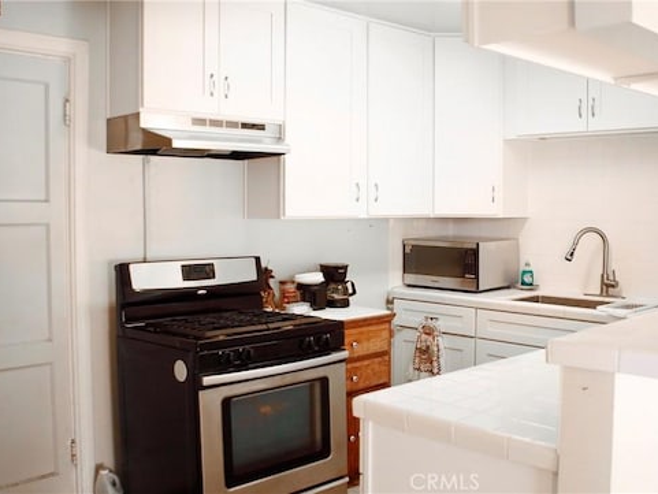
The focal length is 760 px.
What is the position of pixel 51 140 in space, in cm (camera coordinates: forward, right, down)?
(322, -115, -44)

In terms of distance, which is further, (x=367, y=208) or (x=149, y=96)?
(x=367, y=208)

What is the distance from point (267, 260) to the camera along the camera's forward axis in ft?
13.0

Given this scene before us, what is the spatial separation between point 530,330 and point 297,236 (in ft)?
4.33

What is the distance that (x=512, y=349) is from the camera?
403 centimetres

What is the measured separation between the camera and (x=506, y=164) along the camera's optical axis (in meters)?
4.46

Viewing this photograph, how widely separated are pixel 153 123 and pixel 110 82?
1.30ft

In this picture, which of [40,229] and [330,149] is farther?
[330,149]

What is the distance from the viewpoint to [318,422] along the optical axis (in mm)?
3303

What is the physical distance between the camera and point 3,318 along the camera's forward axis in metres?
3.14

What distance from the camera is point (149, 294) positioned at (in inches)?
132

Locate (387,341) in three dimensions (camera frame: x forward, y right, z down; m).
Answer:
(3.97, 0.31, 0.49)

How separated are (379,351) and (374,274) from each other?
0.73 metres

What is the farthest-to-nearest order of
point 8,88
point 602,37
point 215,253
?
1. point 215,253
2. point 8,88
3. point 602,37

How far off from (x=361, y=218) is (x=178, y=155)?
1.08m

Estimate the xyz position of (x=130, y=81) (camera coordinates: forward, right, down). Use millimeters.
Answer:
(3182, -817, -682)

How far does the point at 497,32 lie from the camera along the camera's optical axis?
121cm

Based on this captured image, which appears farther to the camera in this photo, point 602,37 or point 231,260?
point 231,260

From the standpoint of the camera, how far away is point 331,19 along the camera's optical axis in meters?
3.80

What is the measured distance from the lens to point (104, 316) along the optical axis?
3.39 metres

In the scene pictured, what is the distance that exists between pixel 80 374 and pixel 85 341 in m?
0.14

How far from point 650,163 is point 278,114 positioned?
2043 millimetres

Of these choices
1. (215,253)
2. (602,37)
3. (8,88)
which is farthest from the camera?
(215,253)
